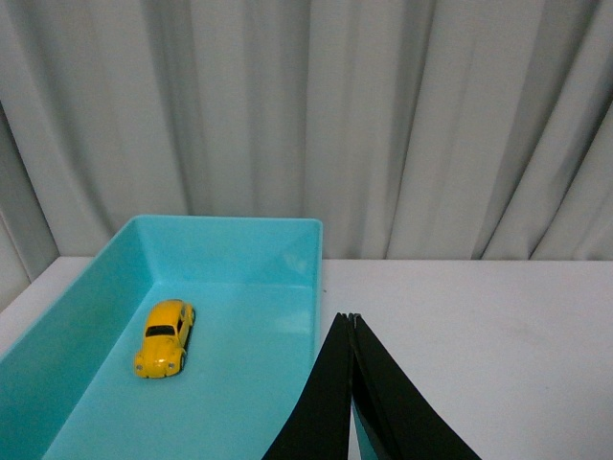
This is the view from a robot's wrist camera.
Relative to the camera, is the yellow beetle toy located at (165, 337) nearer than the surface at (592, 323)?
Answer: Yes.
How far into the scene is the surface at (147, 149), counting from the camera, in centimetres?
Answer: About 46.9 cm.
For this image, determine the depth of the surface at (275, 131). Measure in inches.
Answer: About 18.6 in.
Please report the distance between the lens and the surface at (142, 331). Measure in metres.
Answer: About 0.450 m.
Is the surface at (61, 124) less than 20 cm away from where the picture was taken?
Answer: No.
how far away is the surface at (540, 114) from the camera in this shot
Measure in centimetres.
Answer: About 46.1 cm.
